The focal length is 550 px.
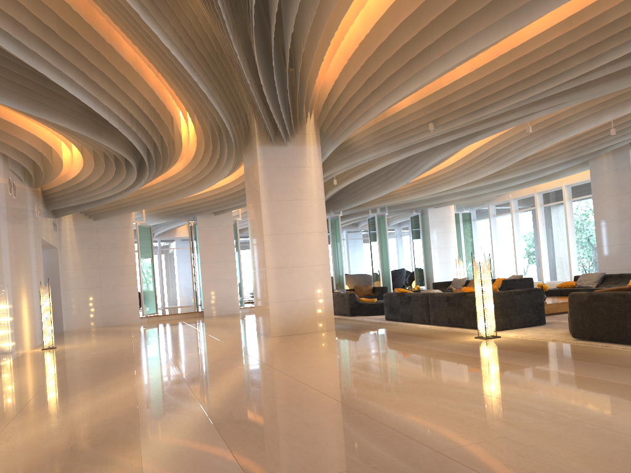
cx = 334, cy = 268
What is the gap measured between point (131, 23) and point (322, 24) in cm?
209

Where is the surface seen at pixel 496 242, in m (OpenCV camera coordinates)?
(6.68, -1.06, 22.44)

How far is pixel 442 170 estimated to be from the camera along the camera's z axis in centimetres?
1632

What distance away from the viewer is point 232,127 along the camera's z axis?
899 cm

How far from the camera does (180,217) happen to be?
63.5 ft

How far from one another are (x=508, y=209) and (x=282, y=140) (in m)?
13.9

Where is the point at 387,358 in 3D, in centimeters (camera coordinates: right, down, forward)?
(61, 106, 636)

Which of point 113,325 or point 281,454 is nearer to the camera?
point 281,454

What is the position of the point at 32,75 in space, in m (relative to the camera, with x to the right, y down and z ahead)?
(-3.89, -2.48, 7.03)

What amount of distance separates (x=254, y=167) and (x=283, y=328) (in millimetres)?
3058

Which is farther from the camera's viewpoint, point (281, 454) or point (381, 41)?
point (381, 41)

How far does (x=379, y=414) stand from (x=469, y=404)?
26.1 inches

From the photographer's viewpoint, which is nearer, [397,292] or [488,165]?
[397,292]

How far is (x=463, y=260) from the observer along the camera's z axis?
23.3 metres

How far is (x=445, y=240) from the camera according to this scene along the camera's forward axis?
22.5 meters

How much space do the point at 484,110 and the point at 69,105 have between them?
645 cm

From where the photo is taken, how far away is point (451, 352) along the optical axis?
6.44 meters

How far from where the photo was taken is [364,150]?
11.7 meters

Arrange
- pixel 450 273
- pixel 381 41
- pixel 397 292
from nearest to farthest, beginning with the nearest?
pixel 381 41 → pixel 397 292 → pixel 450 273

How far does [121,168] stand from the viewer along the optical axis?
40.9 ft

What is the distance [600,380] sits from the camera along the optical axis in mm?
4344

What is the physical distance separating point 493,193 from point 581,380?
16005 millimetres

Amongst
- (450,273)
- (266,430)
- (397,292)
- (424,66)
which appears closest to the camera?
(266,430)
